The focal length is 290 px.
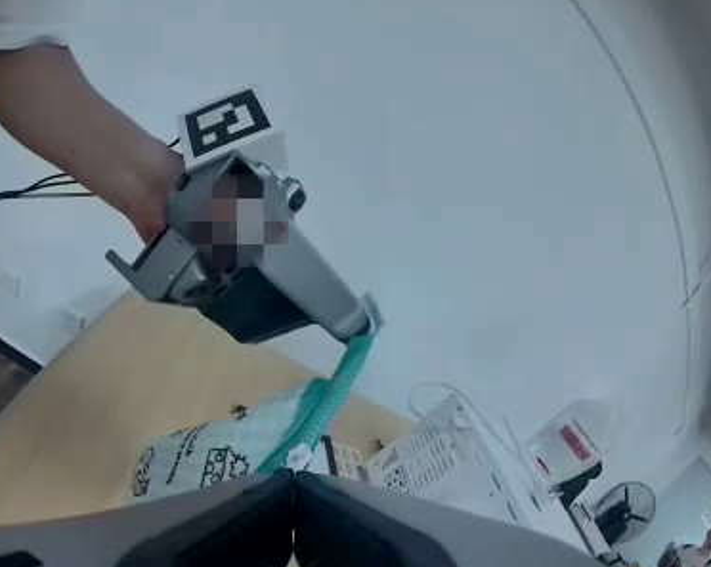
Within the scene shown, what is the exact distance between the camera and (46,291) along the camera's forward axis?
2.089 feet

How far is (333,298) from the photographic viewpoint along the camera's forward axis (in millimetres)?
163

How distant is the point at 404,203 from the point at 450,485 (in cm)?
66.7

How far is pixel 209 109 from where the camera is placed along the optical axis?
0.170m

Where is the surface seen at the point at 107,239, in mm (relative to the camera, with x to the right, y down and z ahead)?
(-705, -157, 654)

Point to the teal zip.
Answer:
(327, 396)

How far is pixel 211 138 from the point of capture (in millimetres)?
159

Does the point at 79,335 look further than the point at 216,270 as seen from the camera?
Yes

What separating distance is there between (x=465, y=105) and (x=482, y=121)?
0.065 m

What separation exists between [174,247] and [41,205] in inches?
35.80

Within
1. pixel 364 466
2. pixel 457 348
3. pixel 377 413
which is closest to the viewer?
pixel 364 466

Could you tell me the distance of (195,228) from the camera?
0.499 ft

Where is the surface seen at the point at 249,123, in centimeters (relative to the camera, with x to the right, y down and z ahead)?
(-6.1, -10.2, 16.3)

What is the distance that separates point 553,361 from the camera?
1181mm

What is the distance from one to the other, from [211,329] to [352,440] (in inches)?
16.68

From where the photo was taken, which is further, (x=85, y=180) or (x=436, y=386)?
(x=436, y=386)

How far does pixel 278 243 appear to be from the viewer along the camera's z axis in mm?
158

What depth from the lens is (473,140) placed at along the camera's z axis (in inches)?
30.44
